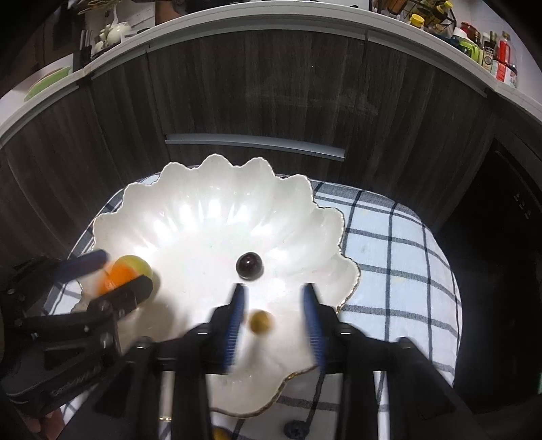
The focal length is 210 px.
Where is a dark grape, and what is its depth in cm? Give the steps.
Pixel: (250, 266)
Edge pixels: (237, 273), (262, 261)
Size in the image = √((262 − 237)² + (273 − 261)²) = 28 px
Real size ≈ 2.9 cm
Distance from the camera = focal length × real size ÷ size in the image = 210 × 2.9 ÷ 28 = 21.8 cm
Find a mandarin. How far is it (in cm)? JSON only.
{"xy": [116, 276], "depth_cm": 15.8}
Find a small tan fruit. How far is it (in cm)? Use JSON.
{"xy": [260, 322], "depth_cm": 18.6}
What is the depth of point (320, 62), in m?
0.345
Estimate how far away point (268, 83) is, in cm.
41.5
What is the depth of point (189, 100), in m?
0.478
